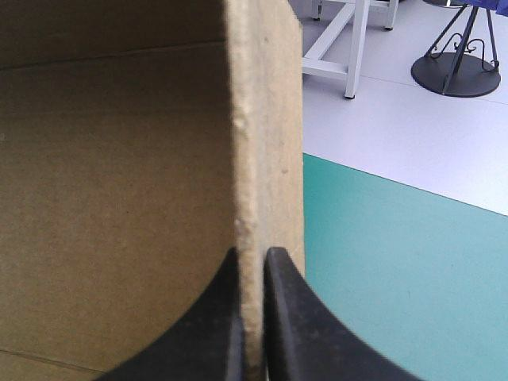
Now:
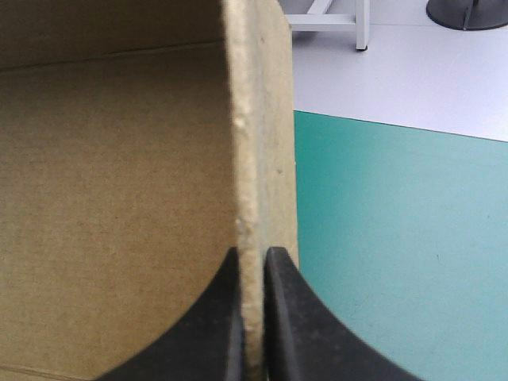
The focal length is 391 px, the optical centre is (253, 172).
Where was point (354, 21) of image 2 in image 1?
[346, 70]
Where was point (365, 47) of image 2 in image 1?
[353, 96]
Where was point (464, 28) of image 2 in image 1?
[443, 92]
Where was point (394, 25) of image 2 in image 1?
[380, 80]
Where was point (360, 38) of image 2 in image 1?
[350, 87]
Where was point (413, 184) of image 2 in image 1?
[392, 230]
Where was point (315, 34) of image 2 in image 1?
[309, 77]
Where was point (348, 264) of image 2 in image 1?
[334, 292]
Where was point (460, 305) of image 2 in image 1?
[423, 336]
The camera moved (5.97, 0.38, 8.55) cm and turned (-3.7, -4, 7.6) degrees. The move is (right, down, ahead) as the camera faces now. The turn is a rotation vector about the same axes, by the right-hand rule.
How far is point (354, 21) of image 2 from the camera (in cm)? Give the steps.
In image 1: (346, 70)
Lens distortion: small
Corrected for the turn = (346, 70) rotated by (3.7, 4, -7.6) degrees = (361, 27)
Disparity in x = 361 − 354 = 7 px, too small to triangulate
Estimated depth ≈ 215.5 cm
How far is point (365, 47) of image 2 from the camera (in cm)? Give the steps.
In image 1: (353, 96)
Lens distortion: small
Corrected for the turn = (353, 96) rotated by (3.7, 4, -7.6) degrees = (371, 53)
Disparity in x = 371 − 365 = 6 px, too small to triangulate
Estimated depth ≈ 213.3 cm
